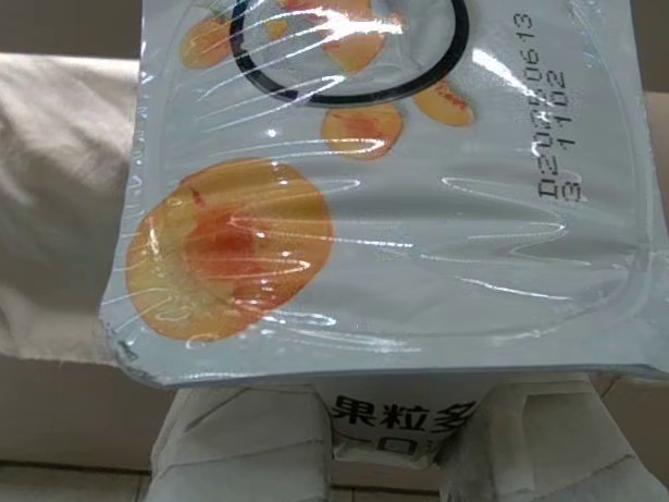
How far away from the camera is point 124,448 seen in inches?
39.13

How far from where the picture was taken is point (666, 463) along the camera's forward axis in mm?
944

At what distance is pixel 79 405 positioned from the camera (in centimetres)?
88.0

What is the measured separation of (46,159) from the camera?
0.718 m

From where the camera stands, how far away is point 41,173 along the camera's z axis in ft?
2.370

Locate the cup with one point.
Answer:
[392, 148]
